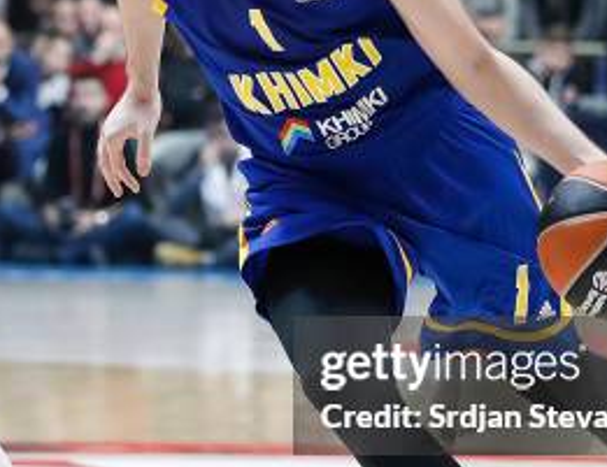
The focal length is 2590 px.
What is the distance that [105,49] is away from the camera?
13.9m

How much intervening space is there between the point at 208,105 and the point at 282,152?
9.02 meters

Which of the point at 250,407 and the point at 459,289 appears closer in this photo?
the point at 459,289

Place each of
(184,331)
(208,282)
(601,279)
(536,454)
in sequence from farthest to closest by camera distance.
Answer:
(208,282)
(184,331)
(536,454)
(601,279)

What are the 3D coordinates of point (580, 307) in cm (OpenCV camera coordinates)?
(48, 13, 452)

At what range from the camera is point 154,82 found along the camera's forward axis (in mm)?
5156

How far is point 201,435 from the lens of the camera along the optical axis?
7.85 meters

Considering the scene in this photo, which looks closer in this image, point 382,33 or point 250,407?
point 382,33

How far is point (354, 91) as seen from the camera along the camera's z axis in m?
4.79

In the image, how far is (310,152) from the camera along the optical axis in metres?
4.83

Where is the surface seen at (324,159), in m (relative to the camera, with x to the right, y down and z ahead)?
(0.04, -0.14, 4.83)

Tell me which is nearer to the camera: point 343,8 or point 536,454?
point 343,8

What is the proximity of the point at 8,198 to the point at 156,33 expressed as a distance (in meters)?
9.23

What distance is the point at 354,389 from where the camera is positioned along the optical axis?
455 centimetres

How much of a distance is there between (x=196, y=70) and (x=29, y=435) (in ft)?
20.9

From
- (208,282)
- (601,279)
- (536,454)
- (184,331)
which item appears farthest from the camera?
(208,282)

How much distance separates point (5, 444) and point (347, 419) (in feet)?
10.7

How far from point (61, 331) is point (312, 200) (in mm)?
6198

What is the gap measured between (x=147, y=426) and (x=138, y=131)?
3.00 metres

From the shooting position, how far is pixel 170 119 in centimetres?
1404

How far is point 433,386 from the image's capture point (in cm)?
550

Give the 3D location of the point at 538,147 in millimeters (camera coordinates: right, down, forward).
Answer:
(402, -148, 4460)

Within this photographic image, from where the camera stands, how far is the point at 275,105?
4.83 m
